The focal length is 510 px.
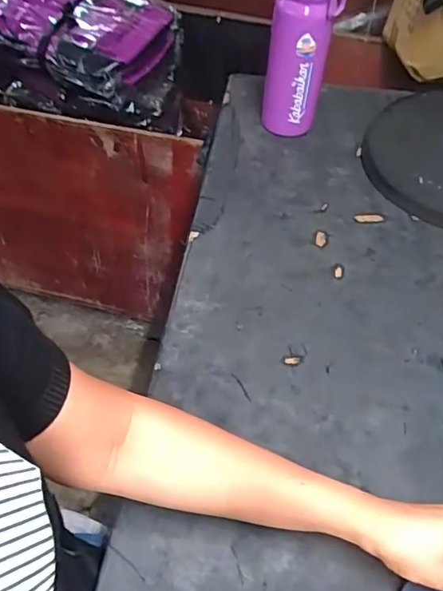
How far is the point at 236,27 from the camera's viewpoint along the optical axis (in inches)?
57.29

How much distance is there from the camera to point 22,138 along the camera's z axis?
1130mm

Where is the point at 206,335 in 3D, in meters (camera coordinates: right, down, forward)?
(-0.016, 0.042, 0.544)

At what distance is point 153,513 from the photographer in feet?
1.368

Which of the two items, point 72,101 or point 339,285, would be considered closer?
point 339,285

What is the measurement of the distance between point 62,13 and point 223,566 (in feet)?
4.504

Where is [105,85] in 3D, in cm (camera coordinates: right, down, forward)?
(-27.7, -49.9, 126.4)

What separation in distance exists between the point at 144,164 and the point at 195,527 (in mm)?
841

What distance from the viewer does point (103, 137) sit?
107.9 cm

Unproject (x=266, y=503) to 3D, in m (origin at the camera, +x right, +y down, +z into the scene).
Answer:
(0.034, 0.158, 0.380)

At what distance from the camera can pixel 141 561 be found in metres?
0.393

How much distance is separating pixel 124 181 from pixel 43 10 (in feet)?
1.746

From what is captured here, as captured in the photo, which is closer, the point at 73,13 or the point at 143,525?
the point at 143,525

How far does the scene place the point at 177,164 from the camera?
1.082 m

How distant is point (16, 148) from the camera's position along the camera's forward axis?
1.151m

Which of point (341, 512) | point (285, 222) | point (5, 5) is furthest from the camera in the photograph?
point (5, 5)

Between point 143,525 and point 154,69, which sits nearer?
point 143,525

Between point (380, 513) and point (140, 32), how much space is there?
130.7 centimetres

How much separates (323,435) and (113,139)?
0.816 m

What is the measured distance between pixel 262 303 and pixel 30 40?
1088mm

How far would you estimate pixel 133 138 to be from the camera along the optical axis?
1.064m

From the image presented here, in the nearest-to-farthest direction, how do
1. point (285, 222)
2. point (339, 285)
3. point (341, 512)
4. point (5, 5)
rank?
point (341, 512), point (339, 285), point (285, 222), point (5, 5)

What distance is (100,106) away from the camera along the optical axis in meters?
1.305
